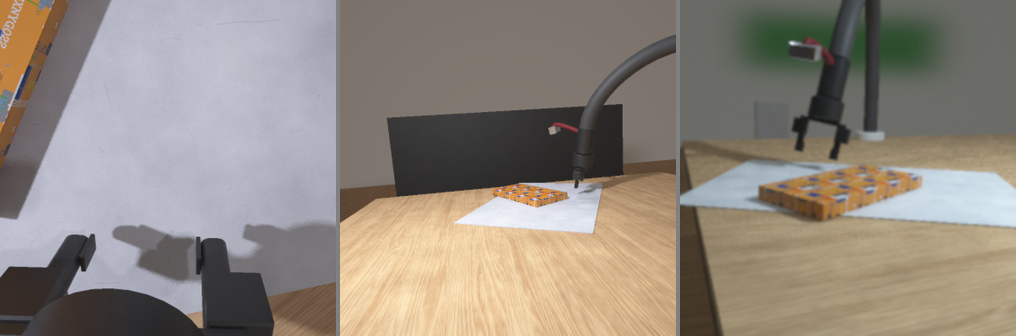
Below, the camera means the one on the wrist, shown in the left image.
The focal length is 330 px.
Input: Estimate depth: pixel (102, 168).
Output: 7.7 inches
Input: How far off is pixel (316, 68) from whoever took this picture?
Output: 7.7 inches
Input: Tell me if pixel (212, 141) is nearer to the camera than 6 inches.
Output: no
Input: Let me know whether pixel (301, 185) is farther from the camera than 20 inches.
Output: no
Input: Range to pixel (251, 260)?
Output: 8.5 inches
Input: What's the camera depth reading for pixel (171, 251)?
Output: 8.2 inches
Input: What depth would a depth sensor at the camera report for pixel (82, 272)?
Output: 8.1 inches
